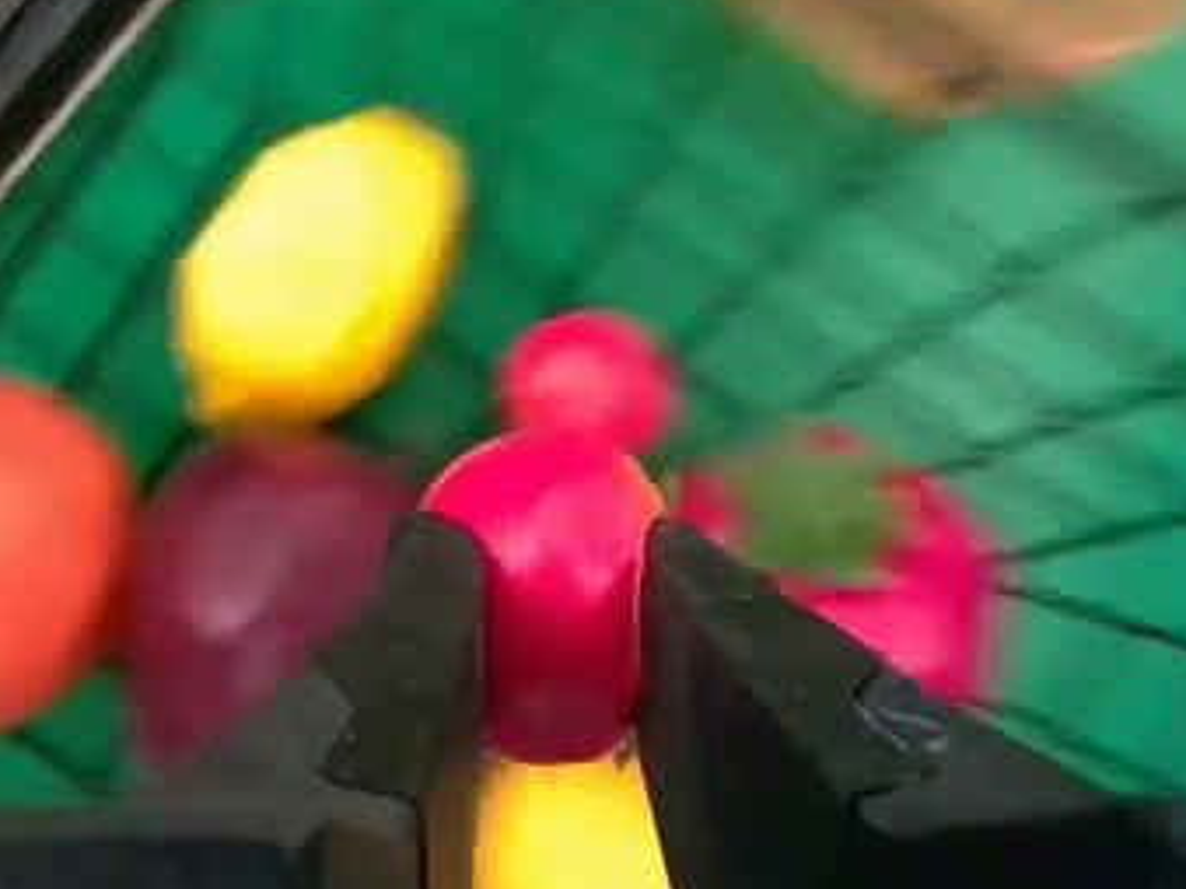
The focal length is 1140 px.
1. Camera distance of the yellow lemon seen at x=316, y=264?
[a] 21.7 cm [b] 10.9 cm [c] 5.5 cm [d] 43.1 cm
[a]
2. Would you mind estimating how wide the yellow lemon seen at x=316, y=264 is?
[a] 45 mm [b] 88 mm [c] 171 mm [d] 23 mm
[a]
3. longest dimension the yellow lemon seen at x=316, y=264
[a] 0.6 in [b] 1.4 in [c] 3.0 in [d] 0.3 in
[c]
